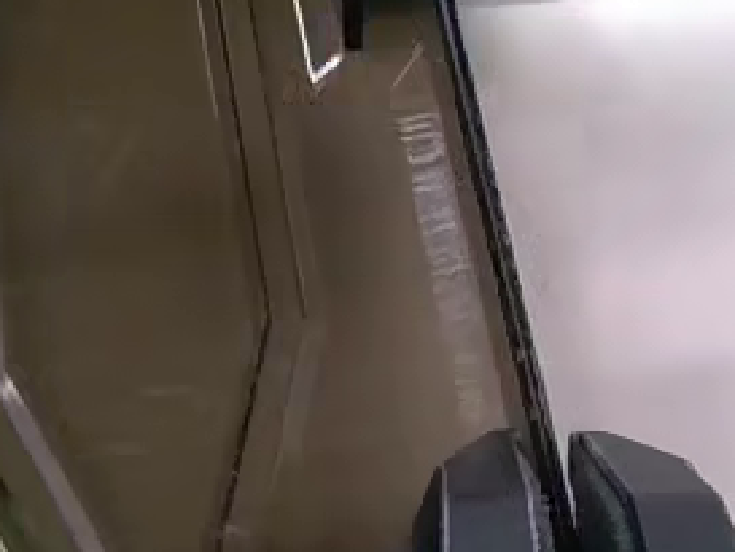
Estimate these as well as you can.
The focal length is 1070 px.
Pixel 1,227 sits 116mm from the camera.
The picture puts pixel 100,273 at a depth of 114mm.
The picture puts pixel 450,547 at a depth of 73mm.
In camera coordinates, pixel 389,170 has a depth of 119mm.
Pixel 65,214 sits 117mm from the camera.
